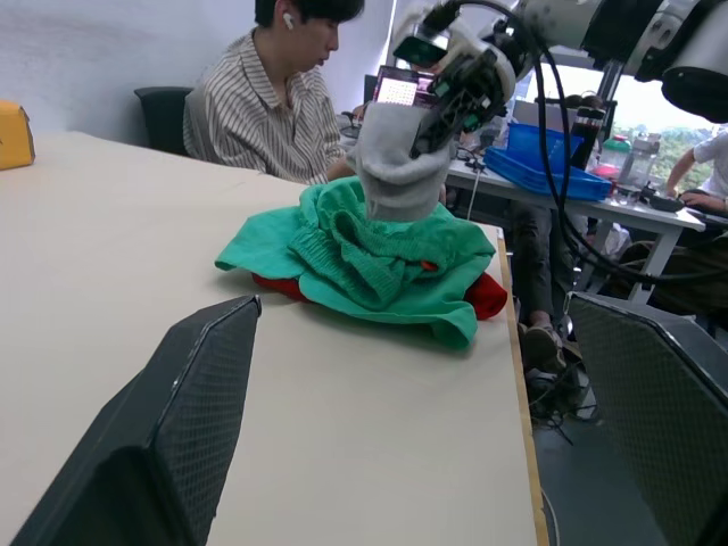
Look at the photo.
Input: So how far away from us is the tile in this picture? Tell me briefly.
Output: I can't see the tile here.
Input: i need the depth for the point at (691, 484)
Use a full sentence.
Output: The camera sees the point at (691, 484) at a depth of 6.4 centimeters.
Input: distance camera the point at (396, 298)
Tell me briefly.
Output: The scene depth at the point at (396, 298) is 39.0 centimeters.
